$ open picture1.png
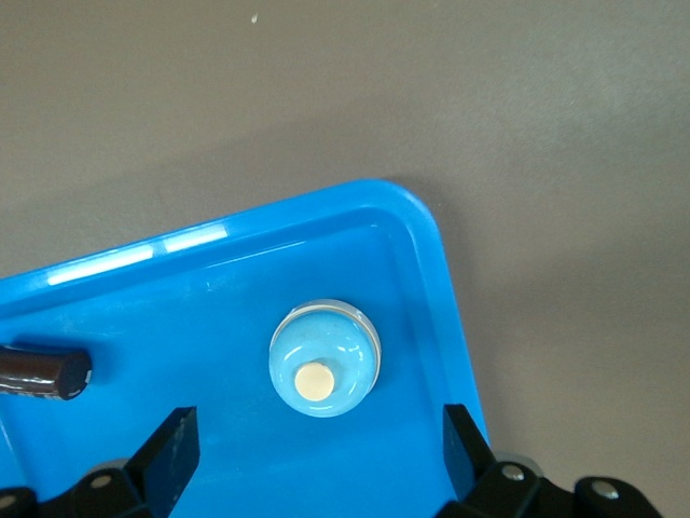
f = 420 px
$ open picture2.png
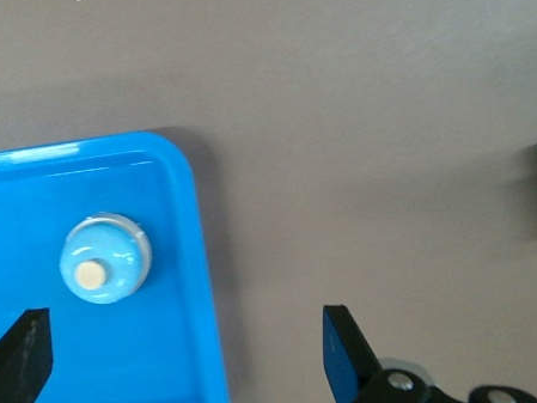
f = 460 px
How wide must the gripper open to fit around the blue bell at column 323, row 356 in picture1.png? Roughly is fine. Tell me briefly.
6 cm or so.
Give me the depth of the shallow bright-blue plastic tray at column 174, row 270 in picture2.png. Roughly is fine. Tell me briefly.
About 35 cm.
